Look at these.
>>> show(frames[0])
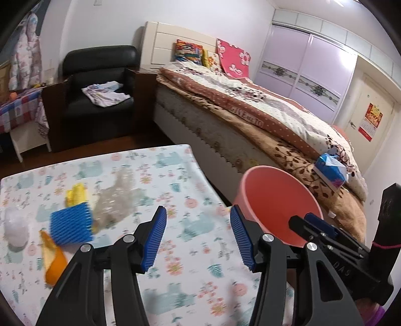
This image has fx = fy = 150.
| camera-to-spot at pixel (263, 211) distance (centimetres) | 41.7 |
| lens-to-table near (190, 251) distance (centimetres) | 20.4 |
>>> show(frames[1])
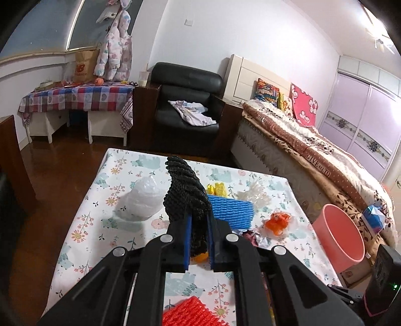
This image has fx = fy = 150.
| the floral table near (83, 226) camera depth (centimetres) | 17.5 |
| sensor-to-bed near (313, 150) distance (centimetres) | 70.1 |
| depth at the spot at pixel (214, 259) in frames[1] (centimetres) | 6.9 |
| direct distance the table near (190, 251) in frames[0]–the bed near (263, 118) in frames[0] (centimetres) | 59.4 |
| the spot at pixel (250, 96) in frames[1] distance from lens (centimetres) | 172.0 |
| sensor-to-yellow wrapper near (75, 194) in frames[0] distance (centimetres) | 18.8 |
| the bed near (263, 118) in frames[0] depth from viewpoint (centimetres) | 59.6 |
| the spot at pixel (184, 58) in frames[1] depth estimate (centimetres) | 144.2 |
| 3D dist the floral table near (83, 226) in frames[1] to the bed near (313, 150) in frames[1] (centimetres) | 100.1 |
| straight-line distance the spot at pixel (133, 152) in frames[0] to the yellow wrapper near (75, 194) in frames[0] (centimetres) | 16.0 |
